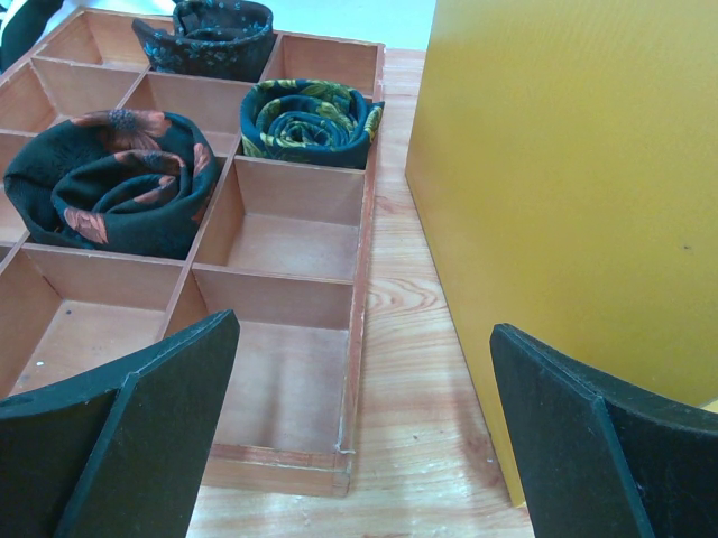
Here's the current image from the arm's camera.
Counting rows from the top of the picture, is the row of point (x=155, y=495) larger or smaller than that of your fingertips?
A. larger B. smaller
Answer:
A
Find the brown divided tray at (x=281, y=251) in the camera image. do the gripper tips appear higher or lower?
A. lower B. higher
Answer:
A
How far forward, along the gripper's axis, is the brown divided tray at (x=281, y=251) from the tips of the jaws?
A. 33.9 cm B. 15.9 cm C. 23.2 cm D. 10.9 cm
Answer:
D
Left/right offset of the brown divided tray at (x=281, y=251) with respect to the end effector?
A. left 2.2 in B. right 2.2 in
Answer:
A
